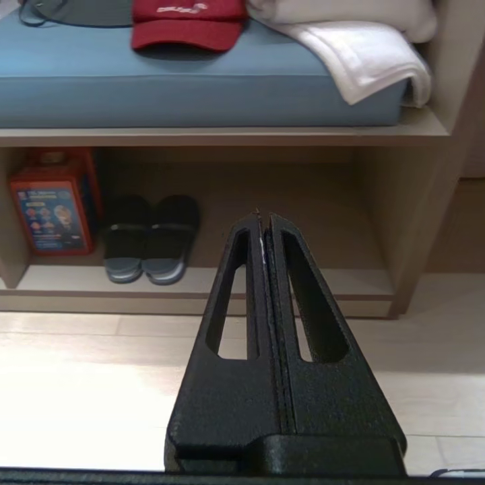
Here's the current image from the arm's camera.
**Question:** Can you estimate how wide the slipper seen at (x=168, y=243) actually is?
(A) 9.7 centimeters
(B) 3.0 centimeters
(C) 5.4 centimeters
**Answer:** A

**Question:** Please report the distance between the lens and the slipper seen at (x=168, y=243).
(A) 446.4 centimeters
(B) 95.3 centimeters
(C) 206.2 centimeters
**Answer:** B

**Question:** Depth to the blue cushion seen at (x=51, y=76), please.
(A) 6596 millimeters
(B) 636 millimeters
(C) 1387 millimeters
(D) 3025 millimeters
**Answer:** B

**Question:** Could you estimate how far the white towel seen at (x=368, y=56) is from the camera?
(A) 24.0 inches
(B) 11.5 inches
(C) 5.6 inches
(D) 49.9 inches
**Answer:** A

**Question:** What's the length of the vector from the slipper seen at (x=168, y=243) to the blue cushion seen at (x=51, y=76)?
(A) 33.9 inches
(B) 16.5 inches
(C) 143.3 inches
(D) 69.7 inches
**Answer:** B

